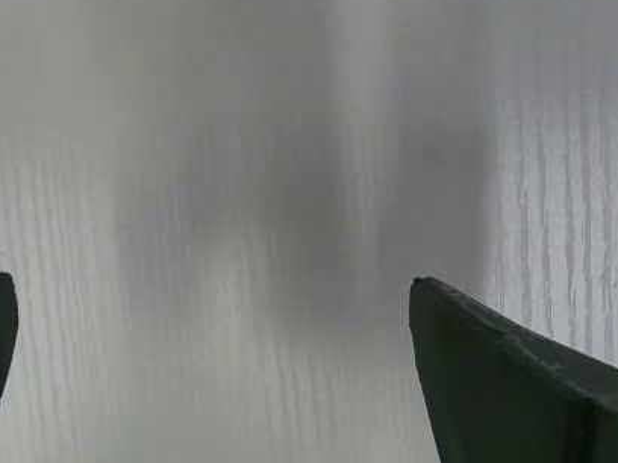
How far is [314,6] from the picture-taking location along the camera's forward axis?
172 millimetres

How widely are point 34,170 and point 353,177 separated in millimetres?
95

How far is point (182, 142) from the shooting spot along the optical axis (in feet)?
0.600

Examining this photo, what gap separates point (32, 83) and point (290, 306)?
0.329ft

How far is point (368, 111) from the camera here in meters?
0.176

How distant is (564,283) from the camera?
17.8 cm

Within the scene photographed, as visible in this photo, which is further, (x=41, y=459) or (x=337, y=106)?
(x=41, y=459)

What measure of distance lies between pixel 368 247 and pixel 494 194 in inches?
1.38

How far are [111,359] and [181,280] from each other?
3.5 cm

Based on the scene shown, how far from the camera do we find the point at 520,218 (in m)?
0.176

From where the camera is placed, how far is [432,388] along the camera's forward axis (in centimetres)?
13.9

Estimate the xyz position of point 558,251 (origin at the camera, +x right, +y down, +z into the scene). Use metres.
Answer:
(0.063, 0.005, 0.177)

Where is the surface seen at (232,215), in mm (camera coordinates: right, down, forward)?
(-22, -5, 185)

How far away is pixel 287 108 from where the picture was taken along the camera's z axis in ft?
0.583

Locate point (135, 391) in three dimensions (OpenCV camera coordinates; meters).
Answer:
(-0.054, 0.049, 0.199)

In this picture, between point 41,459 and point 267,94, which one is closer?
point 267,94

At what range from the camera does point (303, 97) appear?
6.96 inches

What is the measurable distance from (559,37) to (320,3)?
60mm

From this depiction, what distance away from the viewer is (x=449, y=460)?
0.130 m

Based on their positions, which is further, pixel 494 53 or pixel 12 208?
pixel 12 208
